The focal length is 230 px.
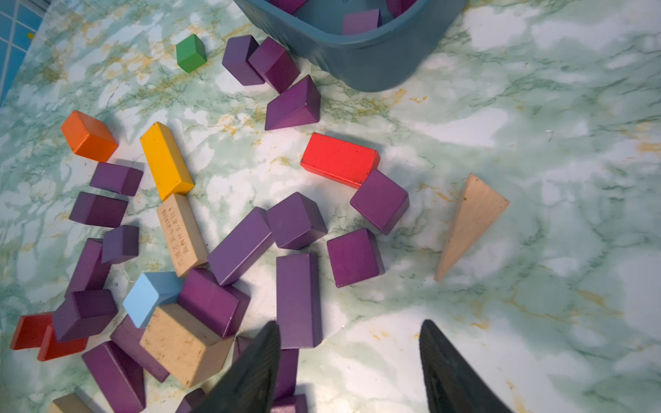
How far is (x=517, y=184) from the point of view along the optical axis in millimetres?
159

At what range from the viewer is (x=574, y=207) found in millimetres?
148

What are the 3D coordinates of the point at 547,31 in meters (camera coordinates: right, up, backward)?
(0.158, 0.124, -0.179)

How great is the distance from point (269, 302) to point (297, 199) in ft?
0.276

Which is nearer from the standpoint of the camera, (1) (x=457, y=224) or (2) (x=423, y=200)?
(1) (x=457, y=224)

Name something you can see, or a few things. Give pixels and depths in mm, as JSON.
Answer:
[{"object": "long purple bar", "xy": [298, 300], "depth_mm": 166}, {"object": "tan wedge", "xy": [469, 222], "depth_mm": 134}]

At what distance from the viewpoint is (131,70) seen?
1.026 feet

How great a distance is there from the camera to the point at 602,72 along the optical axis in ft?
0.531

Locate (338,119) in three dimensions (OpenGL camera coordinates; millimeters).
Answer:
(-5, 70, -210)

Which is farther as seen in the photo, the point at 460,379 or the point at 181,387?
the point at 181,387

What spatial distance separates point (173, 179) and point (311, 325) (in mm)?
189

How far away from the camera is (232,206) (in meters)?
0.218

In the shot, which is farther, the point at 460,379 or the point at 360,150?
the point at 360,150

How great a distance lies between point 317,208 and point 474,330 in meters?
0.135

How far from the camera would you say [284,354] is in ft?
0.541

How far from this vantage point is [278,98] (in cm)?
22.2

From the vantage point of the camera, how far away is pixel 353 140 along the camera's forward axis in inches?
7.90

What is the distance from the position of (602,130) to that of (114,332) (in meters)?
0.394
